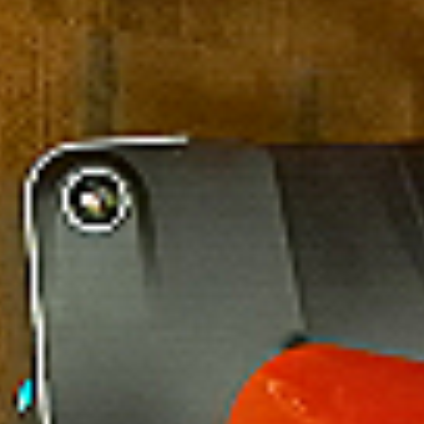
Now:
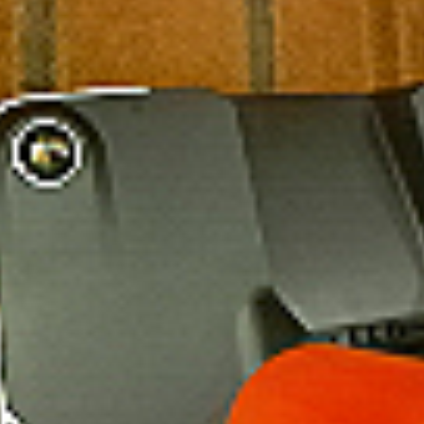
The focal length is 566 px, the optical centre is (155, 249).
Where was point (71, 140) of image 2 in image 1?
[117, 188]
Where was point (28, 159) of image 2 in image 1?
[76, 205]
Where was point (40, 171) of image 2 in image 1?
[88, 216]
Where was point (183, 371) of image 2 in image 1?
[219, 414]
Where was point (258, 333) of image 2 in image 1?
hidden
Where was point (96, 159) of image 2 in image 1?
[140, 204]
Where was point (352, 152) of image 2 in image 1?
[380, 202]
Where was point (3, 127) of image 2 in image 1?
[53, 177]
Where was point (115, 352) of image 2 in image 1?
[154, 394]
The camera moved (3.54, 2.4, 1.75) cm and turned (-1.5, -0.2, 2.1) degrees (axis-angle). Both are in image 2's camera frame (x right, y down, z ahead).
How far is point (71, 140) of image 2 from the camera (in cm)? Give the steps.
Same point in image 1: (117, 188)
Lens distortion: small
Corrected for the turn = (117, 188) rotated by (1.5, 0.2, -2.1) degrees = (116, 174)
Disparity in x = 116 − 71 = 45 px
Pixels from centre = 116 − 155 = -39 px
Depth = (focal length × move right − pixels from centre × move ahead) / disparity = (566 × 3.54 − (-39) × 1.75) / 45 = (2003.64 − (-68.25)) / 45 = 2071.89 / 45 = 46.0 cm
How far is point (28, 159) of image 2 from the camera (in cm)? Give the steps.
Same point in image 1: (76, 205)
Lens distortion: small
Corrected for the turn = (76, 205) rotated by (1.5, 0.2, -2.1) degrees = (76, 193)
Disparity in x = 76 − 28 = 48 px
Pixels from centre = 76 − 155 = -79 px
Depth = (focal length × move right − pixels from centre × move ahead) / disparity = (566 × 3.54 − (-79) × 1.75) / 48 = (2003.64 − (-138.25)) / 48 = 2141.89 / 48 = 44.6 cm
